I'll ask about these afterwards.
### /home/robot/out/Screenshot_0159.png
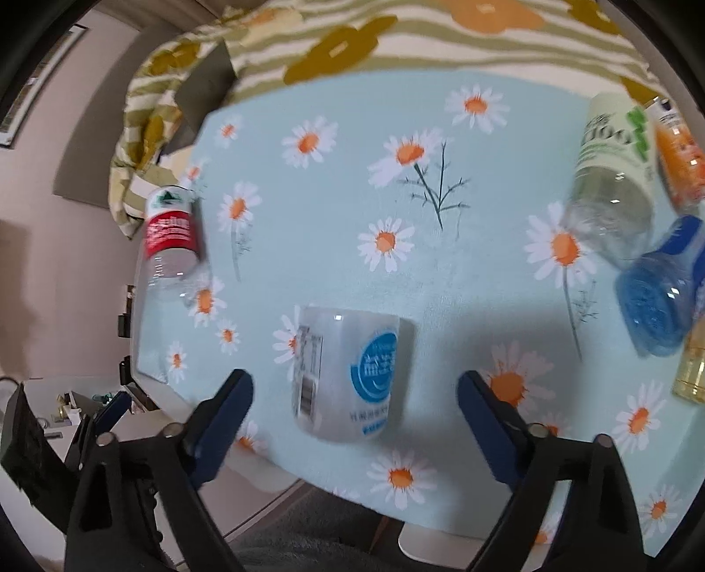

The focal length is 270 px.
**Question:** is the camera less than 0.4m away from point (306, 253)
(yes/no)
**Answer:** Yes.

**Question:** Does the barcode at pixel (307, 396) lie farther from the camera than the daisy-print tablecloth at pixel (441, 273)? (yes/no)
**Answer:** No.

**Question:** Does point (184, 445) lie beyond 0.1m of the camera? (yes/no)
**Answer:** No.

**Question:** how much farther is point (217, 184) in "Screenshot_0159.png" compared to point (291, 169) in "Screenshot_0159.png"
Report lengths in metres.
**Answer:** Approximately 0.042m.

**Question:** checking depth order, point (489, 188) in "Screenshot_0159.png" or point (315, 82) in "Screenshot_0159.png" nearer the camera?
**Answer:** Point (489, 188) in "Screenshot_0159.png" sits closer.

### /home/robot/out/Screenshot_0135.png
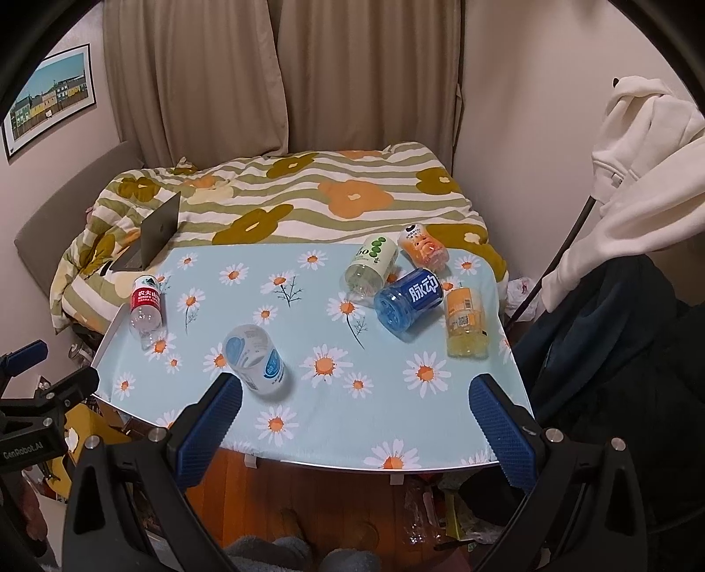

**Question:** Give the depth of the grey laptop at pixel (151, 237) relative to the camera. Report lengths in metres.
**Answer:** Maybe 0.774m.

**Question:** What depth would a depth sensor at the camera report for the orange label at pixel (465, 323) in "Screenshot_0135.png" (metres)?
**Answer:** Around 0.331m.

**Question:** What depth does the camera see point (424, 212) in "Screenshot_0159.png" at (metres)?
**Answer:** I'd estimate 0.180m.

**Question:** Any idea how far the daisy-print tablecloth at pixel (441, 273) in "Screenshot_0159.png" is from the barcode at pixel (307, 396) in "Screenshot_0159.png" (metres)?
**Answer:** The distance is about 0.115m.

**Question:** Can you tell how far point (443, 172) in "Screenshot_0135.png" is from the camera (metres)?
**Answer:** Depth: 1.100m.

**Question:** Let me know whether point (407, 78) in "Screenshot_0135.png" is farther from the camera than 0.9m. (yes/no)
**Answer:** Yes.

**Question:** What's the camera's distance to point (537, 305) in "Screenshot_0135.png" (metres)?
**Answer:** Somewhere near 0.738m.

